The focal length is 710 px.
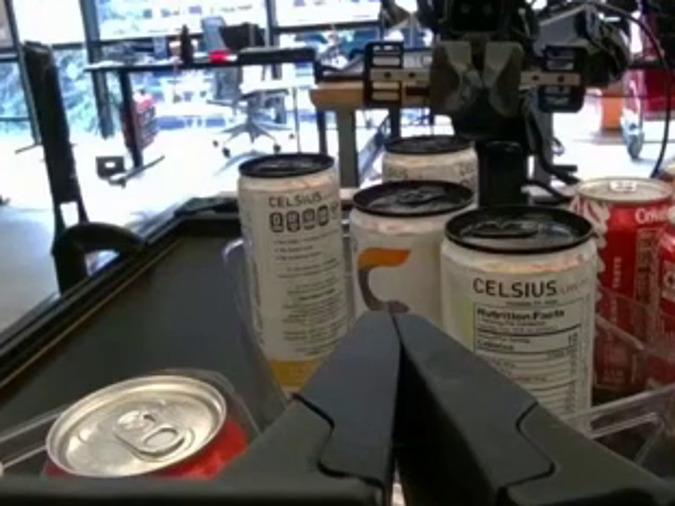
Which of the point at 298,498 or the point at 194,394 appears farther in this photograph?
the point at 194,394

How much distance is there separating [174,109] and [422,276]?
3968mm

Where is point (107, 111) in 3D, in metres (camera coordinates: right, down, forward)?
(-1.364, -0.839, 4.103)

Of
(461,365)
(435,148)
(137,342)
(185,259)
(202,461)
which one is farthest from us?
(185,259)

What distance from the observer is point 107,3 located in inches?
168.42

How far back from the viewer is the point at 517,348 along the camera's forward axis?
11.38 inches

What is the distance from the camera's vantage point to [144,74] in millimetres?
3988

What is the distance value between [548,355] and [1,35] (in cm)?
379.9

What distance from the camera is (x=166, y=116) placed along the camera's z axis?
411.1cm

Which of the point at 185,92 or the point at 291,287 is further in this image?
the point at 185,92

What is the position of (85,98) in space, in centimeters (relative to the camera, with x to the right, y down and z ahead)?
(-154.2, -94.6, 423.1)

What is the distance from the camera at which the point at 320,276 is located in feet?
1.342

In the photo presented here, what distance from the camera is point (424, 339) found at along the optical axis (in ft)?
0.310

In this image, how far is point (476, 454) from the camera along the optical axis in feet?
0.213

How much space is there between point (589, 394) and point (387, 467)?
27.4 centimetres

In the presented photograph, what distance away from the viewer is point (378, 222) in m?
0.335

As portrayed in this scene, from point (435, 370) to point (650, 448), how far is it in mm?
304
